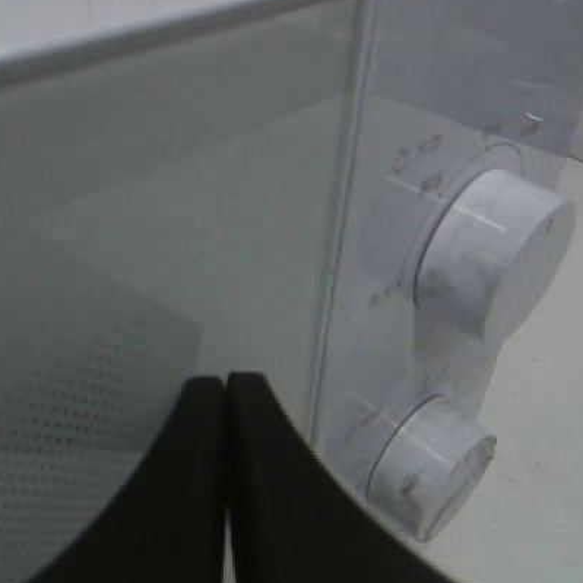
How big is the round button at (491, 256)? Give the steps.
Real size ≈ 3.6 cm
Opposite edges: (457, 326), (530, 181)
Size in pixels = sqrt((530 - 457)^2 + (326 - 181)^2) = 162 px
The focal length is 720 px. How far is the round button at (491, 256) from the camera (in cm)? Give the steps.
Distance from the camera = focal length * real size / size in pixels = 720 * 3.6 / 162 = 16.0 cm
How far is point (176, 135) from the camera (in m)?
0.10
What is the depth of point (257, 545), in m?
0.07
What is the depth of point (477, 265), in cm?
15.4
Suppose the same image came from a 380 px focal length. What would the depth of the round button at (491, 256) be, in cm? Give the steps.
Distance from the camera = focal length * real size / size in pixels = 380 * 3.6 / 162 = 8.4 cm
